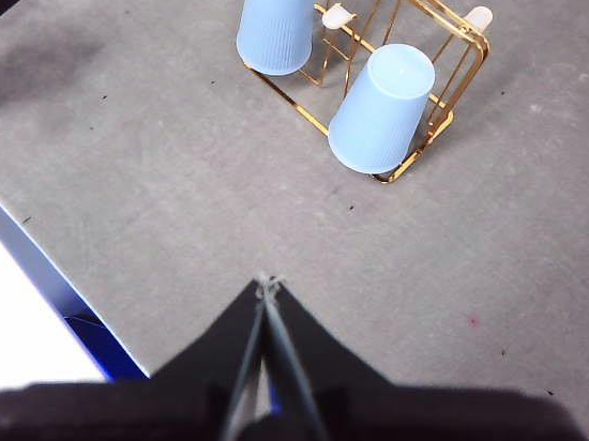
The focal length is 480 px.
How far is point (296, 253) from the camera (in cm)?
48.5
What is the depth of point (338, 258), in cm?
48.5
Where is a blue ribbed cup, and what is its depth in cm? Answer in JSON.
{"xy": [274, 33], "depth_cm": 45.7}
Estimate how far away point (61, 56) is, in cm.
55.8
